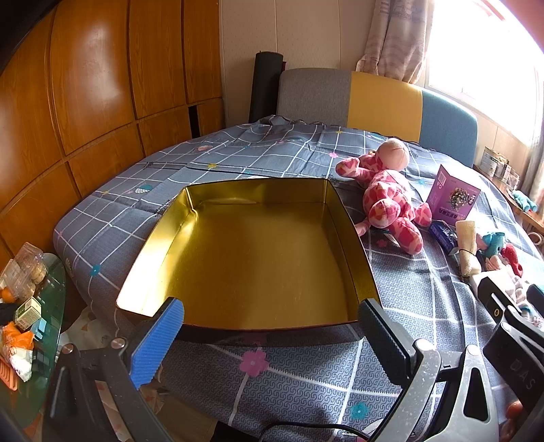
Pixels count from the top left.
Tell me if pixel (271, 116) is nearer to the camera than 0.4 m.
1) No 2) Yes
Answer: 1
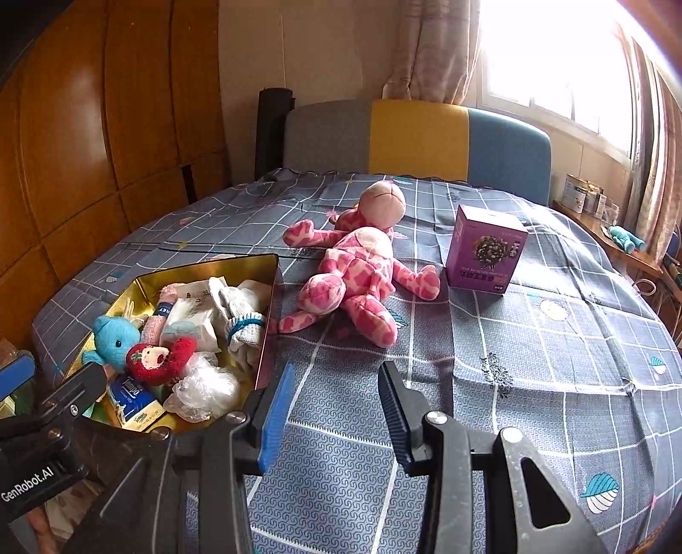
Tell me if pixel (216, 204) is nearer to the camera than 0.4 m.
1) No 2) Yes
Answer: 1
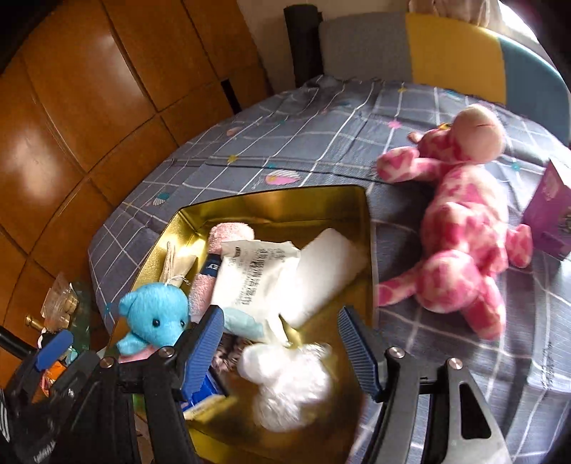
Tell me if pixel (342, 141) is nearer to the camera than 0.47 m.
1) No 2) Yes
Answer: 2
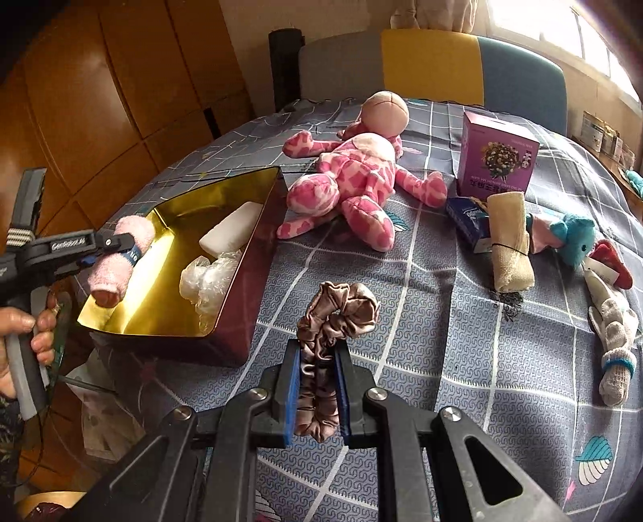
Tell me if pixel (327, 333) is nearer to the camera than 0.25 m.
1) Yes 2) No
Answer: 1
